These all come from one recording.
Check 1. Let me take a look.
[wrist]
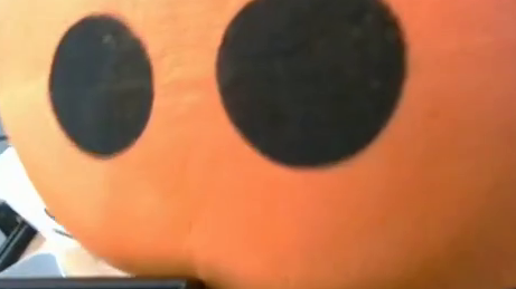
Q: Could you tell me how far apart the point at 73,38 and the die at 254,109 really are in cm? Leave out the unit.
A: 3
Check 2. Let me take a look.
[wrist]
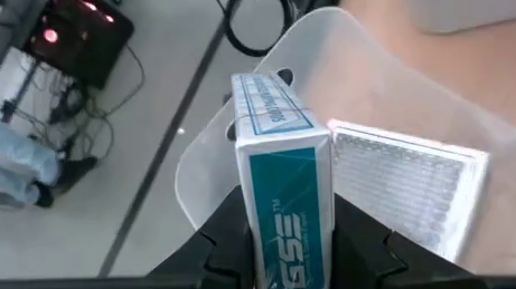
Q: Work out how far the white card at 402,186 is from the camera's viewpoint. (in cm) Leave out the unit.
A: 21
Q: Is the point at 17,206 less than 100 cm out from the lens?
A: no
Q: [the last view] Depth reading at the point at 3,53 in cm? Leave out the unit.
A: 187
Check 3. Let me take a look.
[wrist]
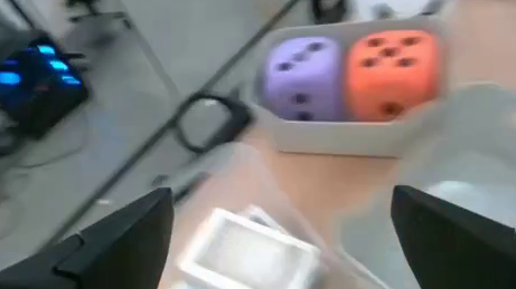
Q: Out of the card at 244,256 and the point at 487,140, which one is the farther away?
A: point at 487,140
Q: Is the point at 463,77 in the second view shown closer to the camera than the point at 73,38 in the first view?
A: no
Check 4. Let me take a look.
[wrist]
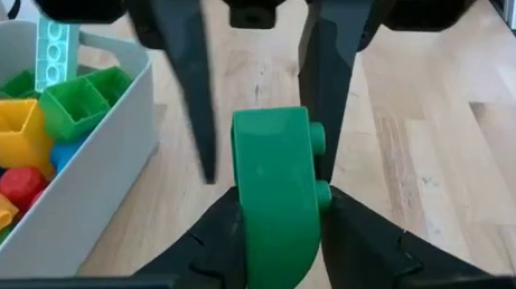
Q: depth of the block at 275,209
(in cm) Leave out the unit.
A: 9
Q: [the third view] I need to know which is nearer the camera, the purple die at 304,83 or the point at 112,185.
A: purple die at 304,83
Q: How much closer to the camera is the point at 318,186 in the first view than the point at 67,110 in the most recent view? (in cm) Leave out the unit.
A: 20
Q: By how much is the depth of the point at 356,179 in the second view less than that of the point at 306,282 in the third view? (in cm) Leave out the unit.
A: 5
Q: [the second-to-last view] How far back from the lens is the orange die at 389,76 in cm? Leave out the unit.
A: 33
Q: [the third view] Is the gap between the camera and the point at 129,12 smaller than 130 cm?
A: no
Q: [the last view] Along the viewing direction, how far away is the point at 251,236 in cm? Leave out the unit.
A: 9
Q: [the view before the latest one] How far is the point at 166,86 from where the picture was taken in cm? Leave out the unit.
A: 212
